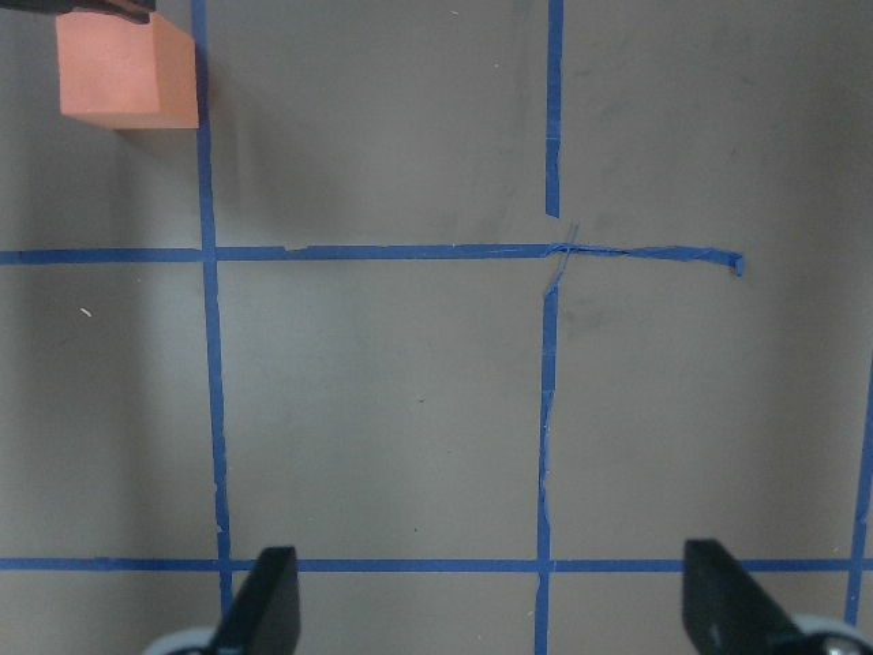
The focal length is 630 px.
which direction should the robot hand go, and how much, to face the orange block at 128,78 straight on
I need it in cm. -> 20.3 centimetres to the left, 18.9 centimetres up
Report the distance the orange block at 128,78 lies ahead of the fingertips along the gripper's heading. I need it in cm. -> 24.3 centimetres
